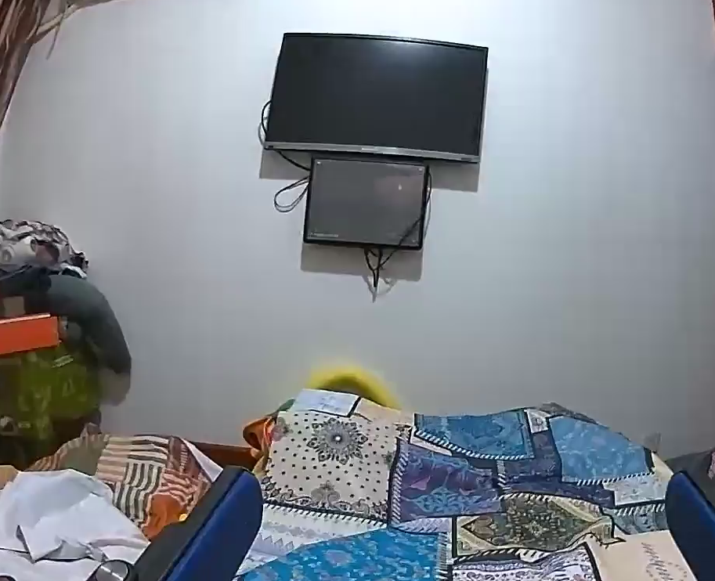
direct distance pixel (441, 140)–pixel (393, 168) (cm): 19
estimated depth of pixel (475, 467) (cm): 87
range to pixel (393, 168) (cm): 156
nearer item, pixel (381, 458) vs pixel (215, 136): pixel (381, 458)
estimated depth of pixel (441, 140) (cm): 155
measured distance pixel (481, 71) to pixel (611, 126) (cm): 54
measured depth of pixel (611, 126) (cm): 157
